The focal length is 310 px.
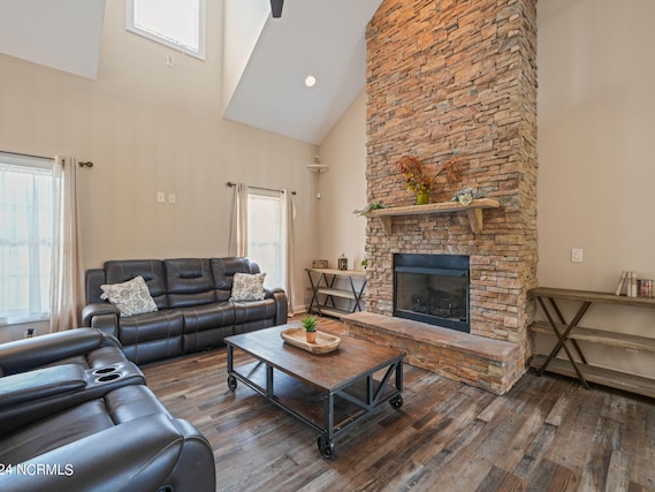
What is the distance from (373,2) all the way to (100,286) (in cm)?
475

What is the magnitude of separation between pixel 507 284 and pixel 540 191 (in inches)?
43.3

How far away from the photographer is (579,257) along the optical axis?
9.71ft

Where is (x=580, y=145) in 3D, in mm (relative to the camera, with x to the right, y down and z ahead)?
(2429, -958, 2928)

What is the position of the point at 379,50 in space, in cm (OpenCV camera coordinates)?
(69, -256, 410)

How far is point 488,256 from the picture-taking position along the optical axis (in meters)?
3.01

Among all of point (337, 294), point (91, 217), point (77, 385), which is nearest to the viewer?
point (77, 385)

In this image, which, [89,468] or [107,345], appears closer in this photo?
[89,468]

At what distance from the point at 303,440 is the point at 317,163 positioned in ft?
15.7

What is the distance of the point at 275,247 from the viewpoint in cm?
546

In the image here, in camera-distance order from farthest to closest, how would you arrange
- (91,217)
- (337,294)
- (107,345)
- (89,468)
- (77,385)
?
(337,294) → (91,217) → (107,345) → (77,385) → (89,468)

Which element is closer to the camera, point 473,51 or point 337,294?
point 473,51

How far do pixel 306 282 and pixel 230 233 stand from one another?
1672mm

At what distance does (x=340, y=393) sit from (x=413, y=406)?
65 cm

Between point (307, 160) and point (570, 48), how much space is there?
3.95m

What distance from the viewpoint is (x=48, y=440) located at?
4.43ft

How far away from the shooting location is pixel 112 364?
207 centimetres

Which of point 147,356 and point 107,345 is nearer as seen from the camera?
point 107,345

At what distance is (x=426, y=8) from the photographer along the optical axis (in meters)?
3.55

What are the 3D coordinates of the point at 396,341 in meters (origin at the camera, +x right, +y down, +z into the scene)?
(0.77, 1.05, 3.43)

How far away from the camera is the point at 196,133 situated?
4580 mm

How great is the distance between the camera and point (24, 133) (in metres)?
3.36

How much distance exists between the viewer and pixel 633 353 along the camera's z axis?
2.70 m
